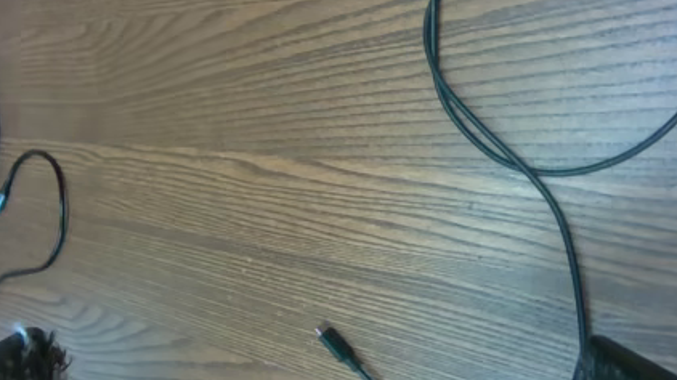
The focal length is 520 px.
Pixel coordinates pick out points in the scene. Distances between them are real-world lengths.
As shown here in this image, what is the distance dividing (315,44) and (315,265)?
0.165 metres

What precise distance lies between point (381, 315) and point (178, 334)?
0.199 m

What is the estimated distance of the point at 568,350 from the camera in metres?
0.306

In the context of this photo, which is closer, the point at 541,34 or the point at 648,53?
the point at 648,53

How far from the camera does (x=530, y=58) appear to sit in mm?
312

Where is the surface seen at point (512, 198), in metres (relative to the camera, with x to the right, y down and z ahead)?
(0.105, 0.005, 0.319)

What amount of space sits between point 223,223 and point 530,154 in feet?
0.803

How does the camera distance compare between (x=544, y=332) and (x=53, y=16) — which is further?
(x=53, y=16)

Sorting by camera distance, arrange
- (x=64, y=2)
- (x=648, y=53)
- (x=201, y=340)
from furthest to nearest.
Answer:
(x=64, y=2) → (x=201, y=340) → (x=648, y=53)

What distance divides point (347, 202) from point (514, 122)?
0.126 metres

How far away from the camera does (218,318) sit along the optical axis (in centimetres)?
43.5

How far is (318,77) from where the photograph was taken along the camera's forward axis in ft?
1.262

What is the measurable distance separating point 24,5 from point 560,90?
58.0 cm

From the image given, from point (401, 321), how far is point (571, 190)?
138 millimetres

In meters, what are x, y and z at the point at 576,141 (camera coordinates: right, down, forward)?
(0.137, -0.028, 0.301)

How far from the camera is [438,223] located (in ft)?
1.121

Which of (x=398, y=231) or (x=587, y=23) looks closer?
(x=587, y=23)

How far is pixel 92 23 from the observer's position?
0.515 meters

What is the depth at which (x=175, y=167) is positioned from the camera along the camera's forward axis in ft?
1.499

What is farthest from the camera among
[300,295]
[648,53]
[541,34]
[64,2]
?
[64,2]

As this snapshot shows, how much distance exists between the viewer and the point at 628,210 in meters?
0.289

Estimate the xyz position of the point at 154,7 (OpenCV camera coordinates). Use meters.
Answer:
(-0.170, -0.169, 0.469)

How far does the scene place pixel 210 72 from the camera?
0.436 meters
